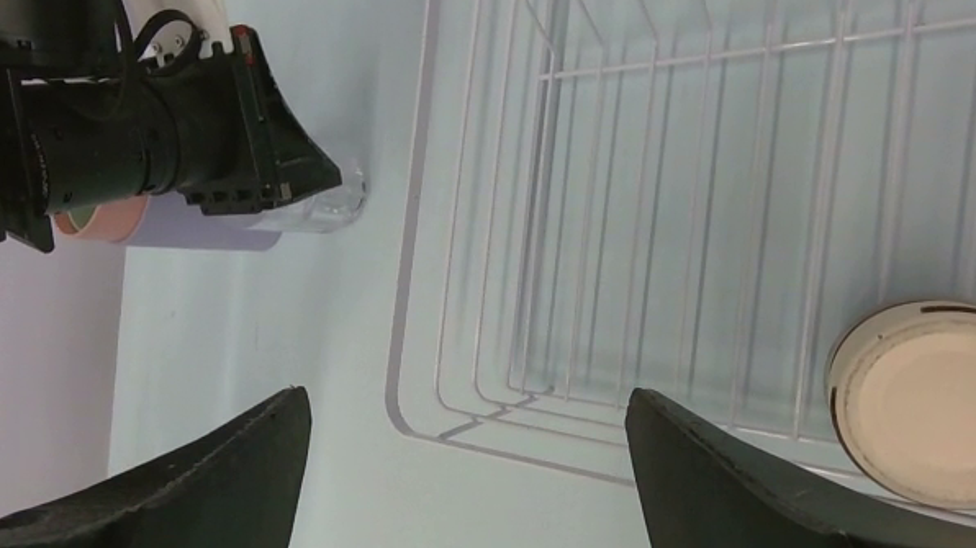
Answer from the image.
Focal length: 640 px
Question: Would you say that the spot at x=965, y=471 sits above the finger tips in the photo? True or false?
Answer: False.

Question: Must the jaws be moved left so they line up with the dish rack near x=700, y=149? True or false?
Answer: False

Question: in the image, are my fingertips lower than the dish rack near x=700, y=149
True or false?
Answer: True.

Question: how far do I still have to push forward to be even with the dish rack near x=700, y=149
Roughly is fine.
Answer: Around 22 cm to go.

